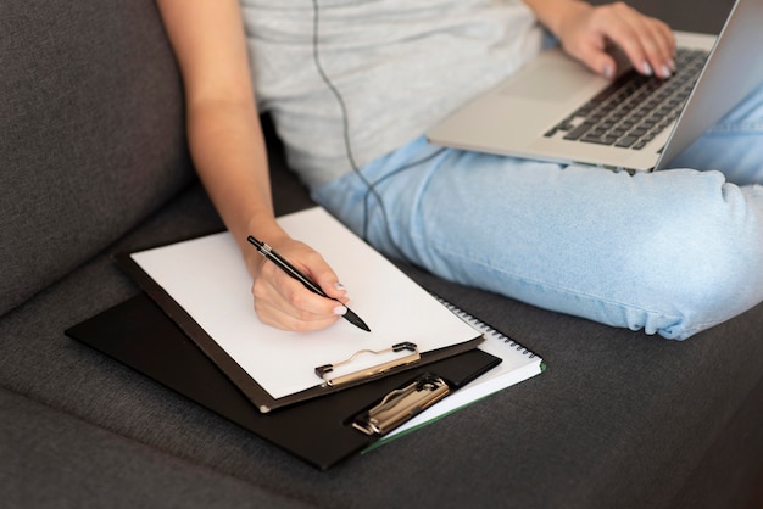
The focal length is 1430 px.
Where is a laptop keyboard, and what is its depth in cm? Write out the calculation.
Location: (634, 106)
Opposite edges: (546, 135), (706, 57)
Apparent span = √((706 − 546)² + (135 − 57)²) = 178 px
Actual span ≈ 19.8 cm
Distance = focal length × actual span / apparent span = 1430 × 19.8 / 178 = 159.1 cm
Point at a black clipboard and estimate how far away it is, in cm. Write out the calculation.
Location: (220, 396)
Opposite edges: (66, 330), (486, 370)
Apparent span = √((486 − 66)² + (370 − 330)²) = 422 px
Actual span ≈ 37.3 cm
Distance = focal length × actual span / apparent span = 1430 × 37.3 / 422 = 126.4 cm
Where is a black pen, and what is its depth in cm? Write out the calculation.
Location: (302, 278)
Opposite edges: (248, 236), (369, 330)
Apparent span = √((369 − 248)² + (330 − 236)²) = 153 px
Actual span ≈ 13.7 cm
Distance = focal length × actual span / apparent span = 1430 × 13.7 / 153 = 128.0 cm
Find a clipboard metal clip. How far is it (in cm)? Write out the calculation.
Location: (372, 368)
Opposite edges: (319, 376), (417, 351)
Apparent span = √((417 − 319)² + (376 − 351)²) = 101 px
Actual span ≈ 8.8 cm
Distance = focal length × actual span / apparent span = 1430 × 8.8 / 101 = 124.6 cm
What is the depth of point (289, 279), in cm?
125.7
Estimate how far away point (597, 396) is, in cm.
129.0
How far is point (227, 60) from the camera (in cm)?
154.6
